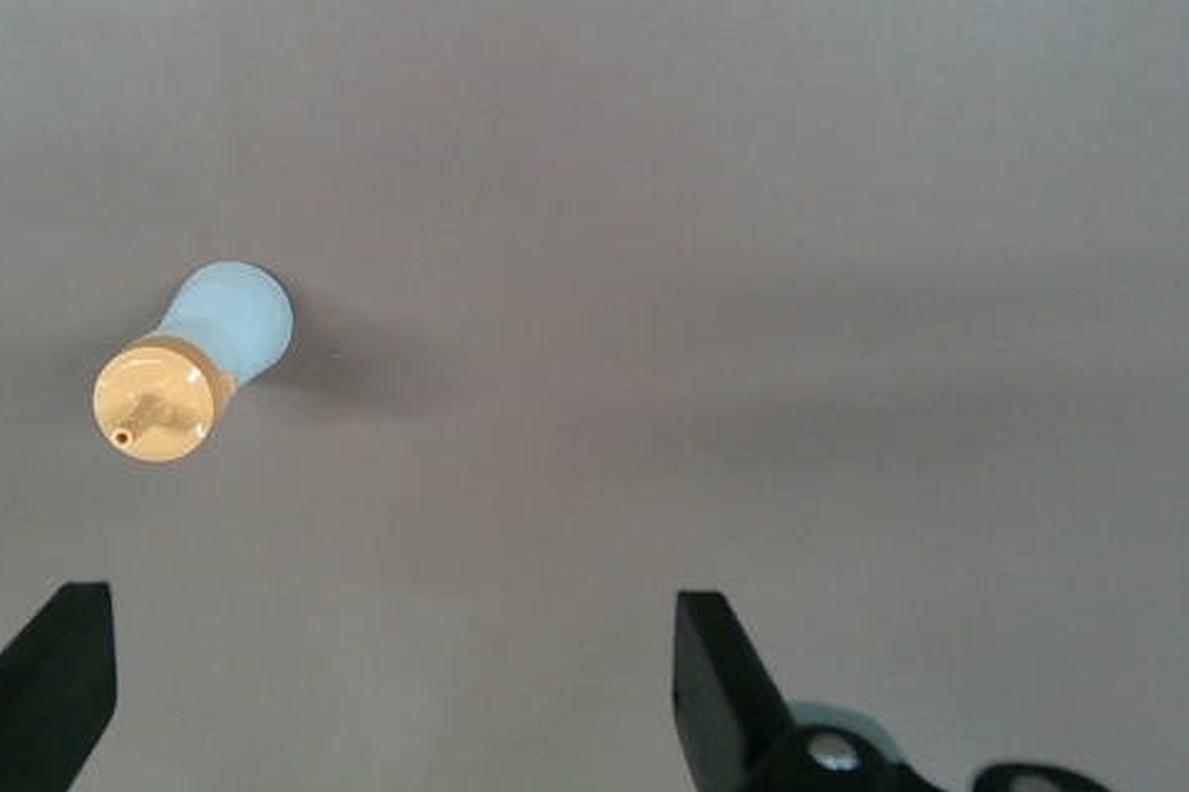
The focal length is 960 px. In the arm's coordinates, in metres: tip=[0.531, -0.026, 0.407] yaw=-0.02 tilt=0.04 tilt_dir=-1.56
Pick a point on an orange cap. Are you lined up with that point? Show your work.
Orange cap: pixel (165, 393)
Going straight down, the gripper lands at: (438, 254)
Offset right in the image ≈ -0.115 m
Offset up in the image ≈ -0.034 m
Image right, in the arm's axes = (cos(yaw), sin(yaw)) = (cos(-0.02), sin(-0.02)) = (1.000, -0.020)
Image up, in the arm's axes = (-sin(yaw), cos(yaw)) = (0.020, 1.000)
Move = offset right × image right + offset up × image up = -0.115 × (1.000, -0.020) + (-0.034) × (0.020, 1.000) = (-0.116, -0.032) m
New position = tip + move = (0.531, -0.026) + (-0.116, -0.032) = (0.415, -0.058) m
Length of the move = √((-0.116)² + (-0.032)²) = 0.120 m
Lined up (within 0.02 m)? 0.120 ≥ 0.02, so no
